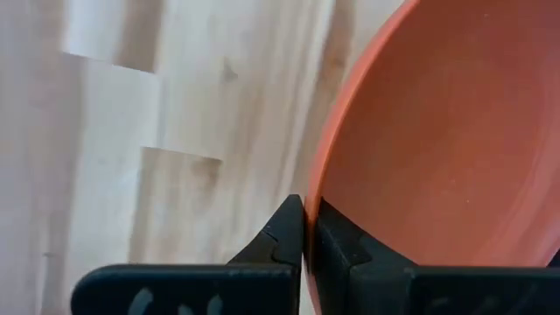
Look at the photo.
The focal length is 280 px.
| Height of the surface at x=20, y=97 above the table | 0 mm |
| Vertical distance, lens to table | 168 mm |
